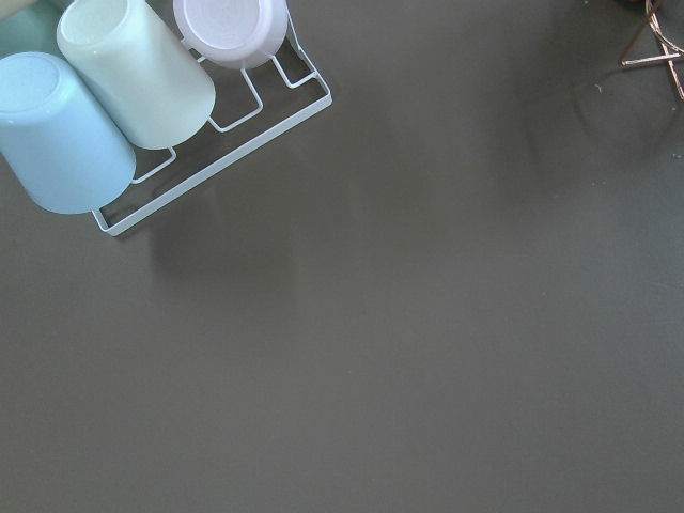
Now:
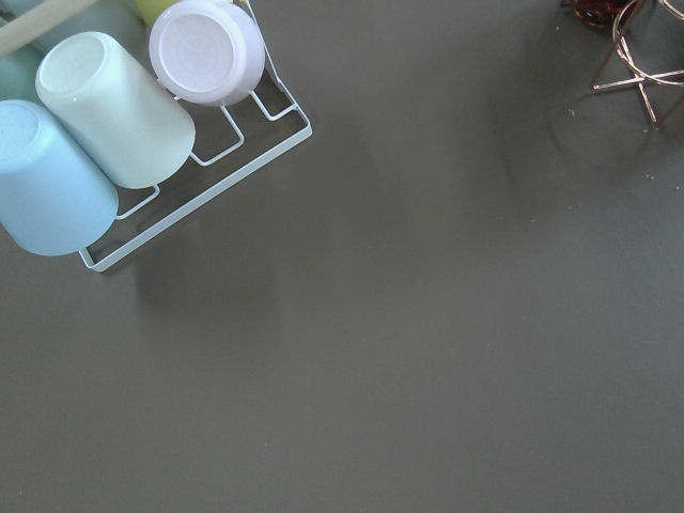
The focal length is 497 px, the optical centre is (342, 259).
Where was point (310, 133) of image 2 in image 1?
[330, 101]
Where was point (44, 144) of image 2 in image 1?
[63, 98]
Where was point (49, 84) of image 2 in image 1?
[70, 36]
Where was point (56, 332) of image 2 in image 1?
[69, 295]
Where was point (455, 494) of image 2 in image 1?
[466, 468]
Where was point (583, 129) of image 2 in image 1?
[609, 106]
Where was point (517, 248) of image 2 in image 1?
[538, 224]
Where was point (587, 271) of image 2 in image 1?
[608, 250]
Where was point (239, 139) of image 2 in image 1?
[258, 105]
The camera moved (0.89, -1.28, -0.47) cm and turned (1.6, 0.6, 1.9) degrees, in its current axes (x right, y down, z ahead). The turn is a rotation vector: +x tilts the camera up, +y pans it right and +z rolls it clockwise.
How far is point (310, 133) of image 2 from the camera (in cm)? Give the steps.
Same point in image 1: (330, 101)
Lens distortion: small
Corrected for the turn = (330, 101) rotated by (-1.6, -0.6, -1.9) degrees = (320, 117)
Shift in y = 117 - 133 = -16 px
Pixels from centre = 117 - 259 = -142 px
Depth = (focal length × move down - pixels from centre × move ahead) / shift = (497 × (-1.28) - (-142) × (-0.47)) / (-16) = (-636.16 - 66.74) / (-16) = -702.9 / (-16) = 43.9 cm
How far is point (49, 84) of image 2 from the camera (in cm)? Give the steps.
Same point in image 1: (70, 36)
Lens distortion: small
Corrected for the turn = (70, 36) rotated by (-1.6, -0.6, -1.9) degrees = (59, 60)
Shift in y = 60 - 84 = -24 px
Pixels from centre = 60 - 259 = -199 px
Depth = (focal length × move down - pixels from centre × move ahead) / shift = (497 × (-1.28) - (-199) × (-0.47)) / (-24) = (-636.16 - 93.53) / (-24) = -729.69 / (-24) = 30.4 cm
